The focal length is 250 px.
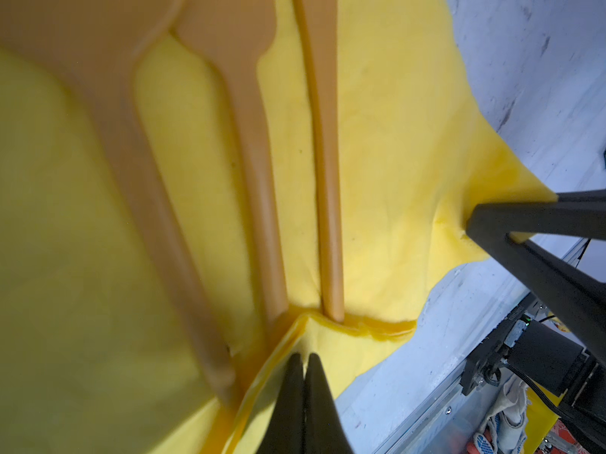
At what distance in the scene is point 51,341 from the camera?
5.6 cm

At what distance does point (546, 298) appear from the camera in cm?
10.5

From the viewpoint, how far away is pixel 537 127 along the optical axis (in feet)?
0.517

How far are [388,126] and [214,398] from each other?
98mm

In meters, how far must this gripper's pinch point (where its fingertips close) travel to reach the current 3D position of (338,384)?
0.033

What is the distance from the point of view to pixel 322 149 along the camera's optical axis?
0.071 m

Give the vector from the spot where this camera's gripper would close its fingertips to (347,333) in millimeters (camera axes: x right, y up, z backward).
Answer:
(17, 10, -8)

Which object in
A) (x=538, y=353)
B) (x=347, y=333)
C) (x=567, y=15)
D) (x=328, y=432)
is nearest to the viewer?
(x=328, y=432)

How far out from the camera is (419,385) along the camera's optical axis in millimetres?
217

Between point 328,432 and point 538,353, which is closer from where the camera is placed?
point 328,432

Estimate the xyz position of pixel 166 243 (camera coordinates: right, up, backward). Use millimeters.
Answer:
(-31, -3, -58)

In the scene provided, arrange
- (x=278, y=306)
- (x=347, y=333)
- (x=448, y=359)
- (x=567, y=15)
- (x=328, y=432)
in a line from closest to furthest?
(x=328, y=432) < (x=278, y=306) < (x=347, y=333) < (x=567, y=15) < (x=448, y=359)

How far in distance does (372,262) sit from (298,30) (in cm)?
7.9

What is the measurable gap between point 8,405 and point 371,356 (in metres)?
0.120

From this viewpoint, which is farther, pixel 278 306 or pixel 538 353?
pixel 538 353

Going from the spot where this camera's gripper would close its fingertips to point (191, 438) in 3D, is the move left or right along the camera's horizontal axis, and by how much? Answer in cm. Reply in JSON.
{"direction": "left", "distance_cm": 3.6}

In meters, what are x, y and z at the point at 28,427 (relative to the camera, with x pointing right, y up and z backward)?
(-0.063, -0.043, -0.060)

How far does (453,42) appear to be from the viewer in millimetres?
85

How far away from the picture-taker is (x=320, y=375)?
8.1 cm

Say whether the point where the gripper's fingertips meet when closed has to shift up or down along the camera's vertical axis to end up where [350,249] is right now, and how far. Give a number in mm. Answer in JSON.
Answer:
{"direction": "up", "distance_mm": 42}

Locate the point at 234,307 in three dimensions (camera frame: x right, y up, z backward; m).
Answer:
(-0.020, -0.022, -0.076)

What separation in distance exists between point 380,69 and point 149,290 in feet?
0.271

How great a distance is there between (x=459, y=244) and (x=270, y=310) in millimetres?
110

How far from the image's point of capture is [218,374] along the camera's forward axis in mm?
78

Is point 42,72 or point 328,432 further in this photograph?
point 328,432

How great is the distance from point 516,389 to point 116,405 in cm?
67.2

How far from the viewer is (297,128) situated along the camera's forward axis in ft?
0.218
